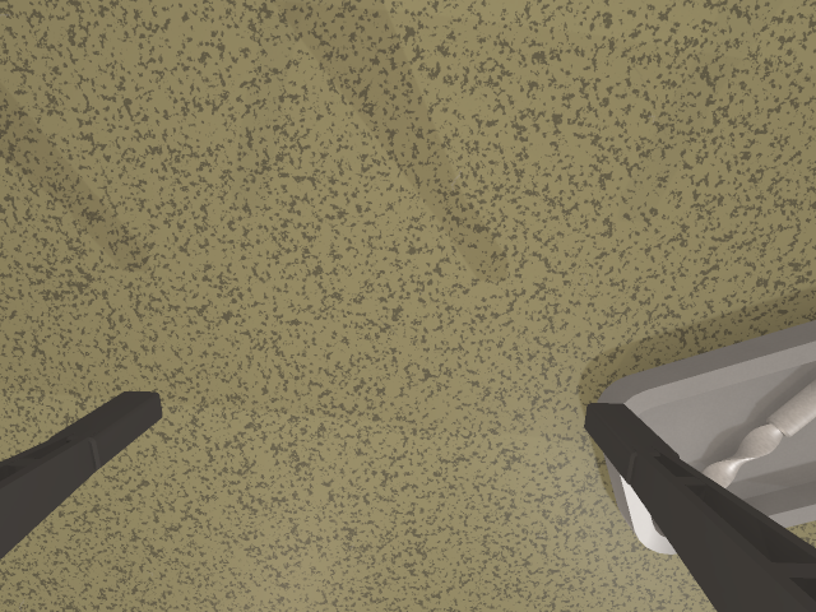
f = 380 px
| the tray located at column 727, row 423 depth (from camera) | 13.1 centimeters. |
| the tray left/right from fingers | 11.7 centimeters right. |
| the drill bit horizontal side vs hand | Right. |
| the drill bit up/down offset (gripper frame) | 2.3 centimeters down. |
